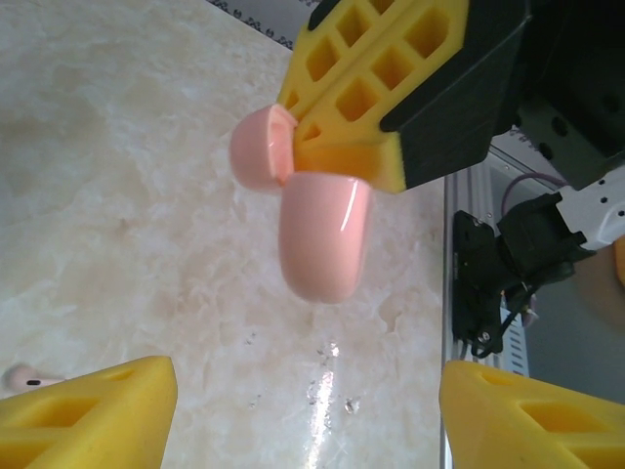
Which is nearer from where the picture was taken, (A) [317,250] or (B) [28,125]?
(A) [317,250]

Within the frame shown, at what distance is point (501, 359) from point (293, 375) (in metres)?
0.277

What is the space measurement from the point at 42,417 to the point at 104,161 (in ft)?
1.139

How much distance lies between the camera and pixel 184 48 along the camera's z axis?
0.482 meters

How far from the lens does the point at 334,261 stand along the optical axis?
0.085 m

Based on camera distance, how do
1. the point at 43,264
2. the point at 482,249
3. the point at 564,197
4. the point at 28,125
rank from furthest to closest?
the point at 482,249 → the point at 564,197 → the point at 28,125 → the point at 43,264

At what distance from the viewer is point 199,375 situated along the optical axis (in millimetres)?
313

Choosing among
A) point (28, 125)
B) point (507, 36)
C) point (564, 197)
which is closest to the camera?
point (507, 36)

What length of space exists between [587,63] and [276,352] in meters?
0.309

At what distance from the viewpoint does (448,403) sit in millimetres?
86

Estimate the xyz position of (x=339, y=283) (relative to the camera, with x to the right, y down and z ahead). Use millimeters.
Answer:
(8, 11, 88)

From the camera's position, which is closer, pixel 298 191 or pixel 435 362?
pixel 298 191

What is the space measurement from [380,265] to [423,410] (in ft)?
0.526

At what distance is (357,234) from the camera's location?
8.5 cm

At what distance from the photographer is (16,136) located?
0.339 meters

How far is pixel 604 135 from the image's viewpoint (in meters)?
0.103

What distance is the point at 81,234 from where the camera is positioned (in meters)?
0.325

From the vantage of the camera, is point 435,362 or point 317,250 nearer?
point 317,250

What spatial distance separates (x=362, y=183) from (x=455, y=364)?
0.045 metres

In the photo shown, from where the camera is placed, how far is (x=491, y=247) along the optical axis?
0.463 meters

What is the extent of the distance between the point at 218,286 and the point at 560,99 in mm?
302

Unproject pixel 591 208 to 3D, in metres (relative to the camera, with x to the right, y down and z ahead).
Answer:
(0.275, -0.028, 0.366)

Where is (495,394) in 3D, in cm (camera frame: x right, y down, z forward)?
(3.6, 3.0, 7.2)
